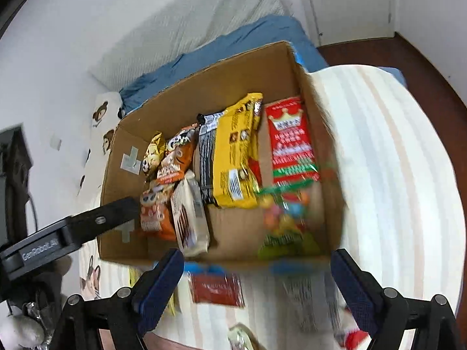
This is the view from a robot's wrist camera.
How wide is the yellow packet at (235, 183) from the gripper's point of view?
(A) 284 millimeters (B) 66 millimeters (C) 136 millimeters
B
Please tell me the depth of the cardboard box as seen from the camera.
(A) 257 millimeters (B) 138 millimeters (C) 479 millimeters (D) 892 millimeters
A
